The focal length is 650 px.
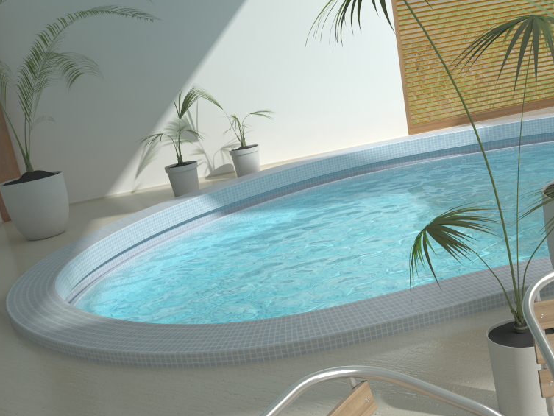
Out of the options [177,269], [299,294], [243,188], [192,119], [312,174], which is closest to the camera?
[299,294]

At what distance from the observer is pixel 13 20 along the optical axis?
8.48 m

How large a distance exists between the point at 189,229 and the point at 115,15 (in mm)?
3212

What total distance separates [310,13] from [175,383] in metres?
6.91

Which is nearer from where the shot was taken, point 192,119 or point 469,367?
point 469,367

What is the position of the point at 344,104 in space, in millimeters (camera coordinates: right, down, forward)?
(966, -1476, 9319)

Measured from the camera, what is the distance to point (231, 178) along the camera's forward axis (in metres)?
8.78

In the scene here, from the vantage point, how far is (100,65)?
874 cm

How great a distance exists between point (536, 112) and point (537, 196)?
160 inches

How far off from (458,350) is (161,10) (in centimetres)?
705

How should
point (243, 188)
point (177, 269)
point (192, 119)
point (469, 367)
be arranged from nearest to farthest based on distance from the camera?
point (469, 367) < point (177, 269) < point (243, 188) < point (192, 119)

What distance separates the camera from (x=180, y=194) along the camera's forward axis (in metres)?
8.16

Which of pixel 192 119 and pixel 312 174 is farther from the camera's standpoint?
pixel 192 119

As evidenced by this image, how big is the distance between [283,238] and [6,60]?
4717 millimetres

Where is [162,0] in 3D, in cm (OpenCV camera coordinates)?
(-149, -271, 870)

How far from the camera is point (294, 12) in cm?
898

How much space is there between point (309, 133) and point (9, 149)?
3.99 metres

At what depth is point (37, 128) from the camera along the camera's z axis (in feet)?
28.8

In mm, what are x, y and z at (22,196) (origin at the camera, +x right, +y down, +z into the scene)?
(-2630, -112, 6852)

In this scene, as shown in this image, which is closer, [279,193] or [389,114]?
[279,193]

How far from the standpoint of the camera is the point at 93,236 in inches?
250

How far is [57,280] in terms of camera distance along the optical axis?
5093mm

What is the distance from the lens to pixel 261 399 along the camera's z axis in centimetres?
283
